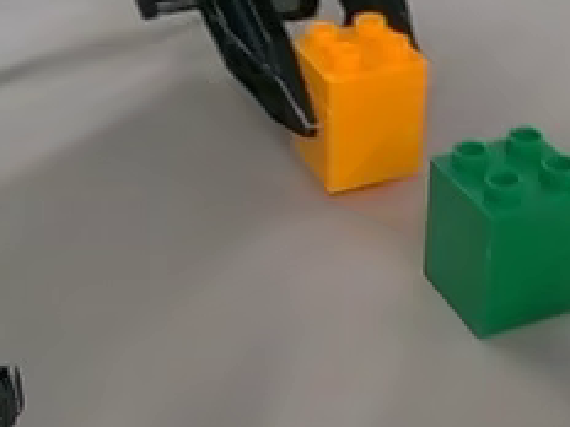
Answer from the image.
| the orange-yellow studded plastic cube at pixel (364, 72) max extent (mm) | 52 |
| the orange-yellow studded plastic cube at pixel (364, 72) physical width (mm) | 35 |
